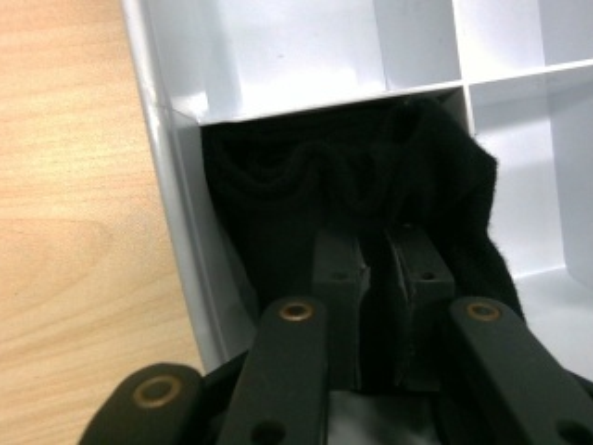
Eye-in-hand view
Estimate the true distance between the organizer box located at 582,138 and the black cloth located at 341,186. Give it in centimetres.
10.2 centimetres

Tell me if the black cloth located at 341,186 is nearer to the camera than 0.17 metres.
yep

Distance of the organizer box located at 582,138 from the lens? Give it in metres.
0.128 metres

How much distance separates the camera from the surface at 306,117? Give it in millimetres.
86 millimetres

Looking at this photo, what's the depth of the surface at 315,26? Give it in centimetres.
13.4 centimetres

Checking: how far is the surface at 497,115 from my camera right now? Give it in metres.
0.140 metres

